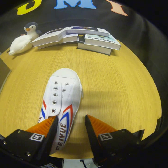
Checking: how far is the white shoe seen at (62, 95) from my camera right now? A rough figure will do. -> Roughly 6 in from the viewpoint.
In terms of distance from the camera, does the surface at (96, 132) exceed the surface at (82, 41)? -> no
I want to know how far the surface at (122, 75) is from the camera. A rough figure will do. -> Depth: 11 in.
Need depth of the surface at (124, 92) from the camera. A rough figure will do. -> I'd estimate 9 in.
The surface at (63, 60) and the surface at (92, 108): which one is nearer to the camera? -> The surface at (92, 108) is the nearer one.
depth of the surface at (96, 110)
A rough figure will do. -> 7 in, roughly.
